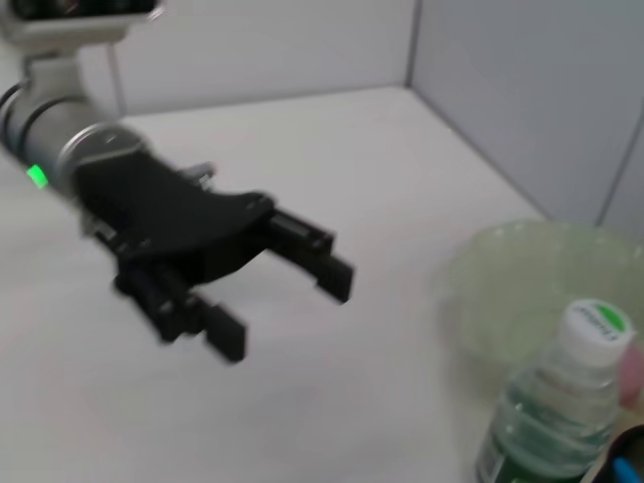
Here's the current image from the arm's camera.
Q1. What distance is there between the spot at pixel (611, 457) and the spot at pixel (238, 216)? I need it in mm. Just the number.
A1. 238

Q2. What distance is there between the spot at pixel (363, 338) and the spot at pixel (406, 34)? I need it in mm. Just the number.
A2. 506

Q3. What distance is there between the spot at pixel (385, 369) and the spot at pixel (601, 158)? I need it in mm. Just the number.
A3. 288

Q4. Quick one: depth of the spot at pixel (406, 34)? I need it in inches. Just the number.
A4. 33.5

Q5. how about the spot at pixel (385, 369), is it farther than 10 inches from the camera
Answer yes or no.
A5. Yes

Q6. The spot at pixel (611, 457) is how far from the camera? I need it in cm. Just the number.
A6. 33.2

